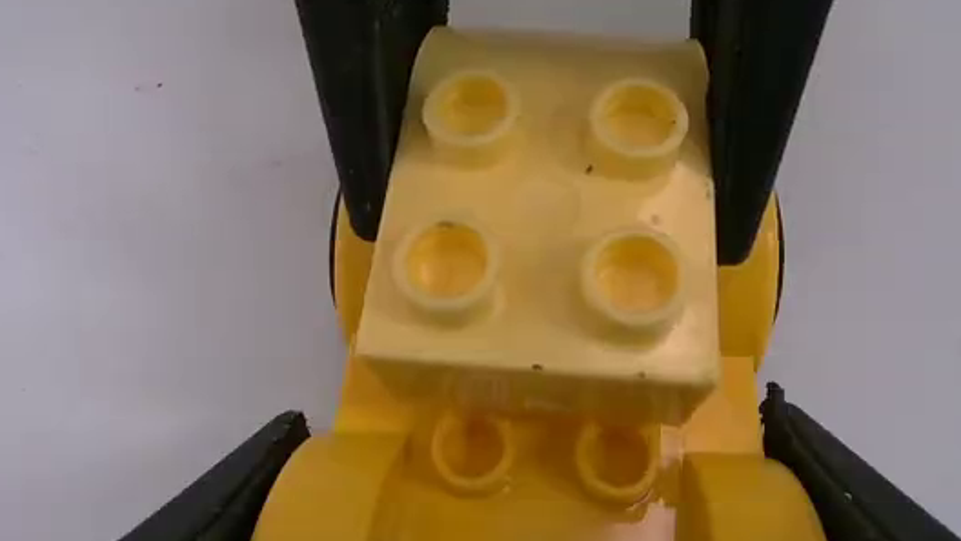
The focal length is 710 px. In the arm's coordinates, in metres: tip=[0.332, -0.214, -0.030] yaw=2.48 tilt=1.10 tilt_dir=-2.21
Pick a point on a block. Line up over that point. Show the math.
Block: pixel (543, 277)
Where the gripper would land: (536, 447)
Offset right in the picture ~ 0.002 m
Offset up in the picture ~ 0.005 m
Picture right, in the arm's axes = (cos(yaw), sin(yaw)) = (cos(2.48), sin(2.48)) = (-0.789, 0.614)
Picture up, in the arm's axes = (-sin(yaw), cos(yaw)) = (-0.614, -0.789)
Move = offset right * picture right + offset up * picture up = 0.002 * (-0.789, 0.614) + 0.005 * (-0.614, -0.789) = (-0.005, -0.003) m
New position = tip + move = (0.332, -0.214) + (-0.005, -0.003) = (0.327, -0.217) m
Length of the move = sqrt((-0.005)**2 + (-0.003)**2) = 0.006 m
Already lined up (within 0.02 m)? 0.006 < 0.02, so yes
